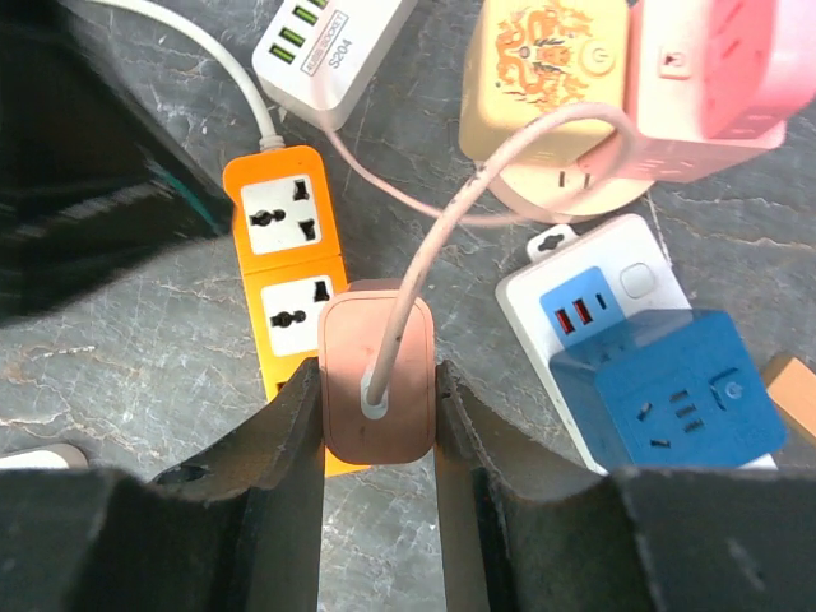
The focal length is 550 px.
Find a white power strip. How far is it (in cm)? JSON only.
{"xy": [329, 37], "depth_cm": 26.4}
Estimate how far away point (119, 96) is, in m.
0.12
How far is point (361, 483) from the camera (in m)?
0.29
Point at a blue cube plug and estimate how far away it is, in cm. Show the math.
Pixel: (667, 400)
Opposite edges: (586, 440), (752, 359)
Span in the image = √((752 - 586)² + (440 - 359)²) = 185 px
Physical span ≈ 7.4 cm
Depth = focal length × physical span / span in the image = 550 × 7.4 / 185 = 22.0 cm
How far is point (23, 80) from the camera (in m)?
0.11
